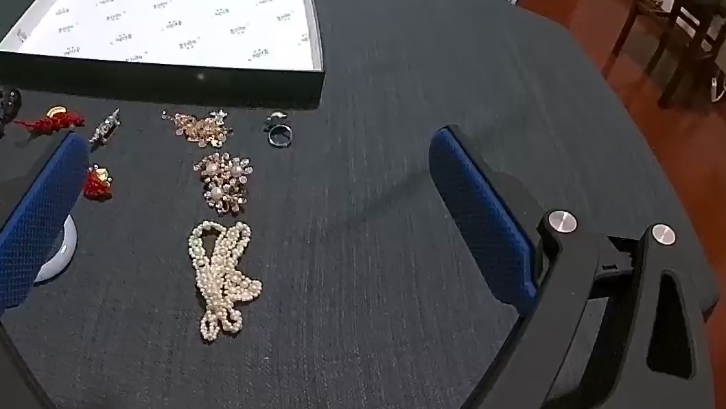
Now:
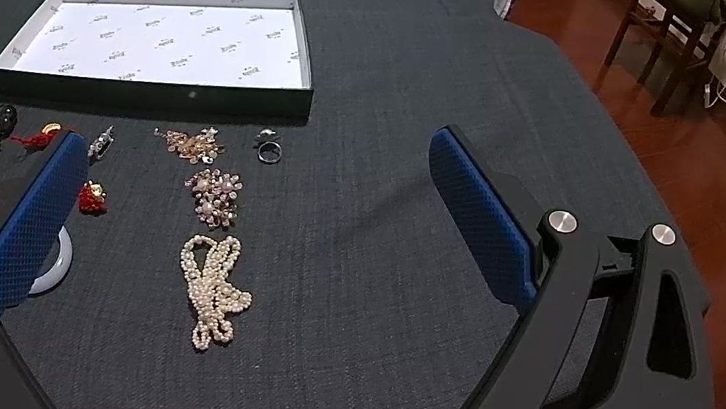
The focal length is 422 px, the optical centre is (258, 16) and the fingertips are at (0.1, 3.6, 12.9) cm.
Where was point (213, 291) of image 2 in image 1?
[222, 279]
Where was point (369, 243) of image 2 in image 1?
[381, 227]
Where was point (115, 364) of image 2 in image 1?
[118, 355]
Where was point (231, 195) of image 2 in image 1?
[241, 180]
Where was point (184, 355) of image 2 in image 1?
[190, 346]
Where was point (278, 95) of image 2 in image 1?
[289, 77]
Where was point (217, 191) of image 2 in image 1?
[226, 175]
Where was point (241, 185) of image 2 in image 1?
[251, 169]
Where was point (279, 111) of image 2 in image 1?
[289, 94]
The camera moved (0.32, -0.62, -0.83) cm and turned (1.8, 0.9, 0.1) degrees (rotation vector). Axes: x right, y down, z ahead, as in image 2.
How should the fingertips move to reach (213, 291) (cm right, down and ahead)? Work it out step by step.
Same point in image 1: (222, 279)
Lens distortion: too large to triangulate
Depth ≈ 22.4 cm
Right of the camera ≈ -2.8 cm
Down from the camera ≈ 17.4 cm
From the fingertips = (right, down, depth) - fingertips = (-2.8, 17.4, 22.4) - (0.1, 3.6, 12.9) = (-2.9, 13.8, 9.5) cm
Would the fingertips close on that exact spot? no
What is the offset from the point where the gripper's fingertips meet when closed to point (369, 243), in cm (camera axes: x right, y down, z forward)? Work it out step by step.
Same point in image 1: (381, 227)
Lens distortion: too large to triangulate
Depth ≈ 26.3 cm
Right of the camera ≈ 8.0 cm
Down from the camera ≈ 16.3 cm
From the fingertips = (right, down, depth) - fingertips = (8.0, 16.3, 26.3) - (0.1, 3.6, 12.9) = (7.9, 12.7, 13.4) cm
Would the fingertips close on that exact spot? no
